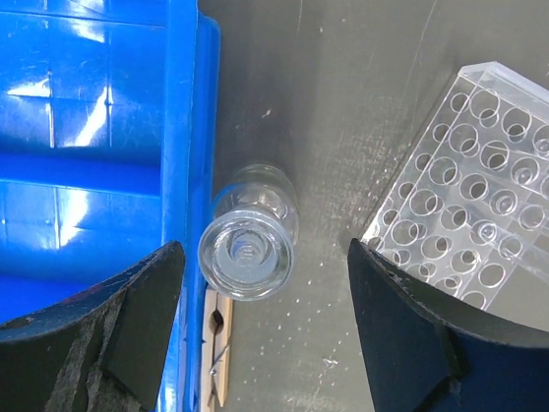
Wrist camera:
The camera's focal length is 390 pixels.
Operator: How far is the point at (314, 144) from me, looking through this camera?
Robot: It's roughly 22.9 cm from the lens.
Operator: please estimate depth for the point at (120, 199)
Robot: Depth: 23.6 cm.
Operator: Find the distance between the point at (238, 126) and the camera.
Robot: That's 22.7 cm.
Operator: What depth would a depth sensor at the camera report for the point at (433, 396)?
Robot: Estimated at 7.4 cm.
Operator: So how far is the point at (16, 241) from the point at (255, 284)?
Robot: Around 18.1 cm.
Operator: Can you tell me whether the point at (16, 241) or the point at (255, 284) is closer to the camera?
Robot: The point at (255, 284) is nearer the lens.
